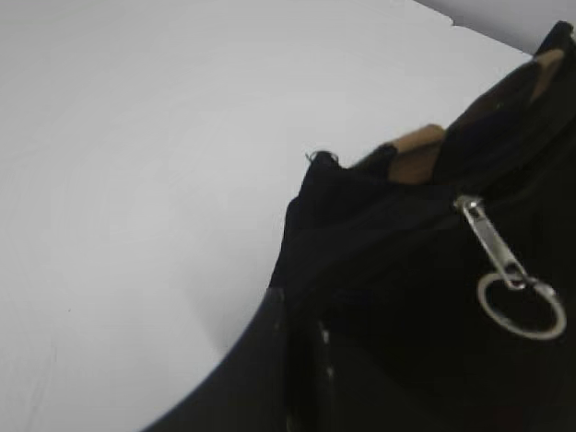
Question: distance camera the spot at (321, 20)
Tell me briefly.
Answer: The range from the camera to the spot at (321, 20) is 23.3 inches.

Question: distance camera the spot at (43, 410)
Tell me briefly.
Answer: The range from the camera to the spot at (43, 410) is 9.8 inches.

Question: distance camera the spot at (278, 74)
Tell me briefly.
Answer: The range from the camera to the spot at (278, 74) is 19.5 inches.

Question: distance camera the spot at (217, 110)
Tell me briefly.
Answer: The range from the camera to the spot at (217, 110) is 17.5 inches.

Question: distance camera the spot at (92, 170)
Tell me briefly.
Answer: The range from the camera to the spot at (92, 170) is 14.6 inches.

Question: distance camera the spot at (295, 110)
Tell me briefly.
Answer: The range from the camera to the spot at (295, 110) is 17.7 inches.

